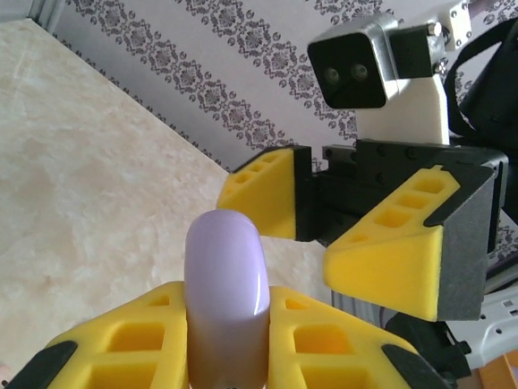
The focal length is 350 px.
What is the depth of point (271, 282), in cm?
51.8
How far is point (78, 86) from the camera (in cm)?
57.0
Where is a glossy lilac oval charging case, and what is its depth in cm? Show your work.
Position in the image: (226, 288)
Endpoints: (185, 299), (269, 299)
Size in the image = 269 − 185 = 84 px
Real size ≈ 1.9 cm
Distance = focal length × real size / size in the image = 350 × 1.9 / 84 = 7.9 cm
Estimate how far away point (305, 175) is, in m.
0.221
